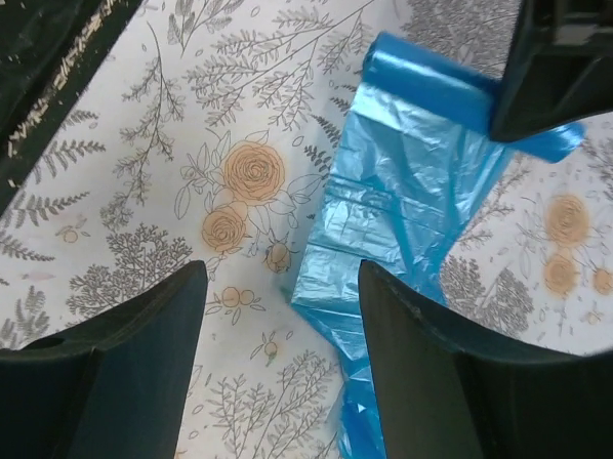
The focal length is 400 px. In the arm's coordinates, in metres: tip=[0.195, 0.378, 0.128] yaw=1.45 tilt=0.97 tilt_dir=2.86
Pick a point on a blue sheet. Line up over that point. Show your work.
Blue sheet: pixel (418, 164)
Where the gripper would land: (246, 260)
Offset right in the picture ≈ 0.088 m
Offset up in the picture ≈ 0.054 m
Picture right, in the arm's axes = (cos(yaw), sin(yaw)) = (cos(1.45), sin(1.45)) = (0.121, 0.993)
Picture up, in the arm's axes = (-sin(yaw), cos(yaw)) = (-0.993, 0.121)
Move = offset right × picture right + offset up × picture up = 0.088 × (0.121, 0.993) + 0.054 × (-0.993, 0.121) = (-0.043, 0.094) m
Target = tip + move = (0.195, 0.378) + (-0.043, 0.094) = (0.152, 0.472) m
Distance to move = √((-0.043)² + 0.094²) = 0.103 m
Lined up already (within 0.02 m)? 0.103 ≥ 0.02, so no
